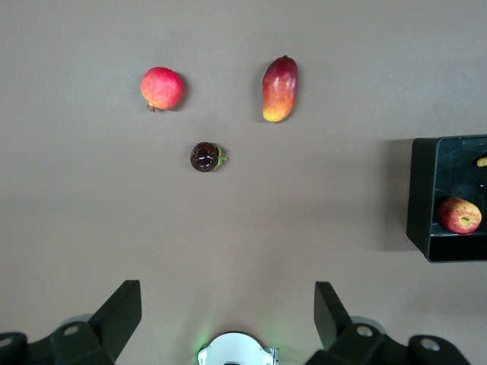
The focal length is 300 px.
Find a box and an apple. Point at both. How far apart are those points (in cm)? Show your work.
Box: pixel (421, 198), depth ~ 57.6 cm
Apple: pixel (459, 216), depth ~ 57.2 cm
Gap across the image ~ 7.9 cm
Depth gap = 57.6 - 57.2 = 0.4 cm
Distance = sqrt(gap across the image**2 + depth gap**2) = sqrt(7.9**2 + 0.4**2) = 7.9 cm
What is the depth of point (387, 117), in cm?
60.5
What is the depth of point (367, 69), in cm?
58.5
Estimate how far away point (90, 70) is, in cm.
60.9
